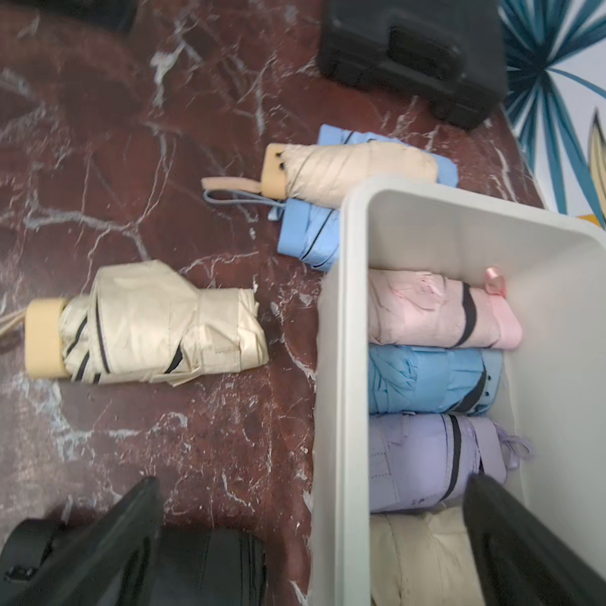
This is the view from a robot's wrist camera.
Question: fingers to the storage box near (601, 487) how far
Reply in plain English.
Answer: The storage box near (601, 487) sits 252 millimetres from the gripper's fingertips.

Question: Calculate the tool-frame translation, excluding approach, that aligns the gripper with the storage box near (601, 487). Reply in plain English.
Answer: The alignment correction needed for the storage box near (601, 487) in the tool frame is 197 millimetres right and 126 millimetres down.

